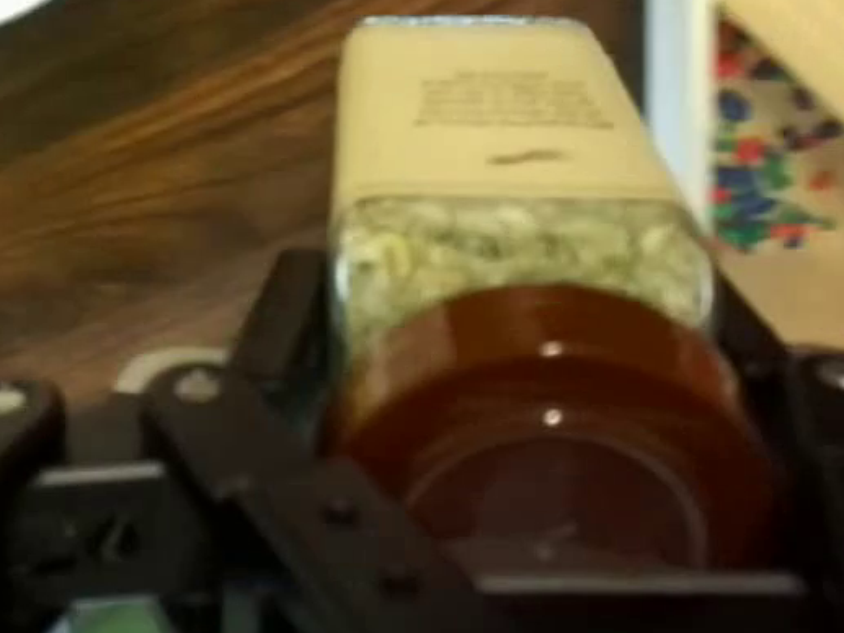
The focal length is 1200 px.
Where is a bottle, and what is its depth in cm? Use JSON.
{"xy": [542, 418], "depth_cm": 11.3}
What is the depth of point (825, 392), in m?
0.12
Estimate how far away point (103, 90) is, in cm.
37.8
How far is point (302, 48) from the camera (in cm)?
36.1
